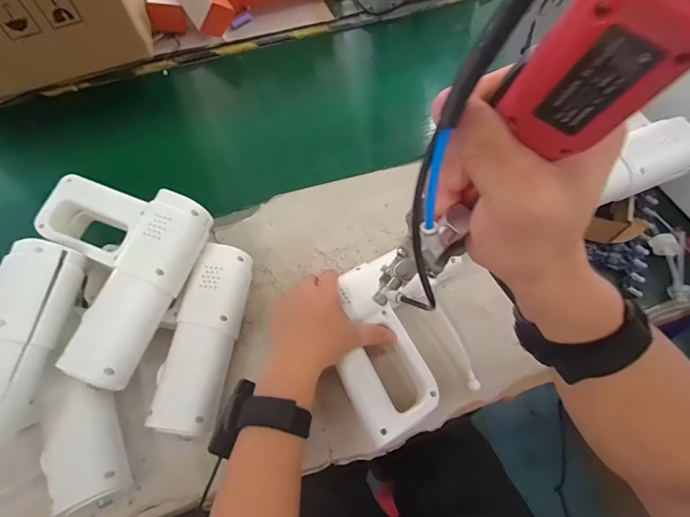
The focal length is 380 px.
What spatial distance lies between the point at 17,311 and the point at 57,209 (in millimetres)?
140

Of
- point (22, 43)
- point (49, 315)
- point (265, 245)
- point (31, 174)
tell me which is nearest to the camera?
point (49, 315)

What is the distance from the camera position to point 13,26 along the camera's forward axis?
59.5cm

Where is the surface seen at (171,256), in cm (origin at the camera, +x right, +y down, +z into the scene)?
(-18.6, -0.2, 41.0)

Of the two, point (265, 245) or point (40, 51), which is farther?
point (40, 51)

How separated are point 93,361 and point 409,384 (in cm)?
33.3

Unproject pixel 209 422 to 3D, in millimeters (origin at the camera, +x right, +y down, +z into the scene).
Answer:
(-139, 167, 391)

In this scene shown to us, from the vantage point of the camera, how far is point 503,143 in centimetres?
15.0

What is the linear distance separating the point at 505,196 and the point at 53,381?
1.556 feet

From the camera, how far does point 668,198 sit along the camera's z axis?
21.49 inches

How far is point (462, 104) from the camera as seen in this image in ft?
0.46

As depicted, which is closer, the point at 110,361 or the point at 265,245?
the point at 110,361

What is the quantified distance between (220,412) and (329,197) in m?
0.31

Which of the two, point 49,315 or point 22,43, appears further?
point 22,43

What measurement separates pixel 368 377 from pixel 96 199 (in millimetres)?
374

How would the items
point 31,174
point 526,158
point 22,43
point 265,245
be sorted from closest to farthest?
point 526,158 → point 265,245 → point 22,43 → point 31,174

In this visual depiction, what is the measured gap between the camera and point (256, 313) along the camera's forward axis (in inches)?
19.36

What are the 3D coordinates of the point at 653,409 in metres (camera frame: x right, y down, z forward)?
(0.197, 0.096, 0.244)

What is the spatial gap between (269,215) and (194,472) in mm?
326

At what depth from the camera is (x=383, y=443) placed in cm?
37.1

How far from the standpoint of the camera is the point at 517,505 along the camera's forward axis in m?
0.56

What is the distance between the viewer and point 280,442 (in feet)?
1.10

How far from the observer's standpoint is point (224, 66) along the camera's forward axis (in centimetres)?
81.1
